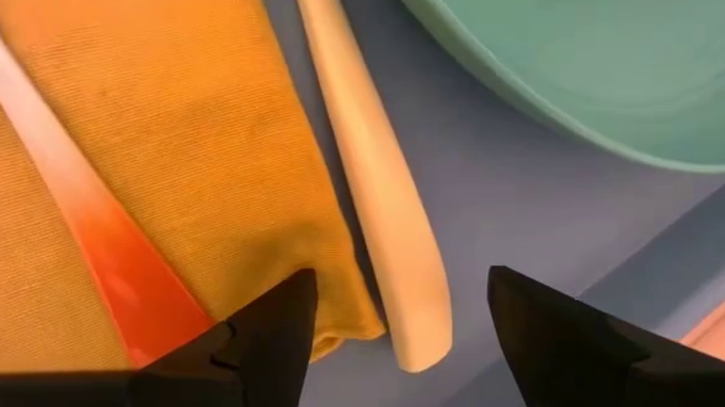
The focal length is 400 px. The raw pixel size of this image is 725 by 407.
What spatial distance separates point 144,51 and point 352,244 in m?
0.07

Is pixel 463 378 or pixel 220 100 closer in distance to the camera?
pixel 220 100

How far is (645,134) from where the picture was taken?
0.13 meters

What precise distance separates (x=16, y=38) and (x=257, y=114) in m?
0.05

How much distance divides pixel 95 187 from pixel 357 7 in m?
0.08

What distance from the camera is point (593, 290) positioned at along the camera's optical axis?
0.473 ft

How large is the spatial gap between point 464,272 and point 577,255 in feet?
0.15

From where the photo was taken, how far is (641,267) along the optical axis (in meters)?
0.15

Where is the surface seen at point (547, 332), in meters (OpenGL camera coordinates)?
(0.036, -0.025, -0.077)

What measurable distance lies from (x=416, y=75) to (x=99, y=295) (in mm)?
104

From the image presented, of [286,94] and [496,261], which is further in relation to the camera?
[496,261]

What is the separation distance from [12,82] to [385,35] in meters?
0.09

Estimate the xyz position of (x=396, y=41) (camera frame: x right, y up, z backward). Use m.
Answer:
(0.010, 0.048, -0.117)

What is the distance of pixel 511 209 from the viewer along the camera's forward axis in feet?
0.44

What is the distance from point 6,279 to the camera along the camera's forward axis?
90 millimetres

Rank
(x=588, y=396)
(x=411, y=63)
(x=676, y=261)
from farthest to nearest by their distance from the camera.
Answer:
(x=676, y=261) > (x=411, y=63) > (x=588, y=396)

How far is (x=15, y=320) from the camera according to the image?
91mm

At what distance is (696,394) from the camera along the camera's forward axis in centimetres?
4.7

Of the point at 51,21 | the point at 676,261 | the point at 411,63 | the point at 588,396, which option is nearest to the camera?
the point at 588,396

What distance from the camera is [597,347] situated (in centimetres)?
6.3

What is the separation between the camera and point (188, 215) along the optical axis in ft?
0.33

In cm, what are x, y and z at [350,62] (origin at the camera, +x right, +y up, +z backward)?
(-0.3, 3.7, -10.6)

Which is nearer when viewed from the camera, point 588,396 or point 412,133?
point 588,396
